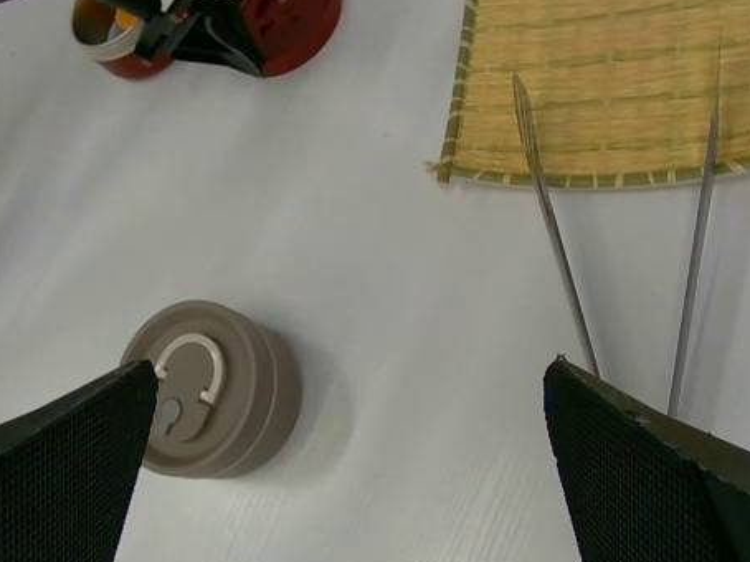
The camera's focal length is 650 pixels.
### The beige lid is on the left or the right of the end effector?
left

### Report the depth value at the beige lid.
roughly 41.6 centimetres

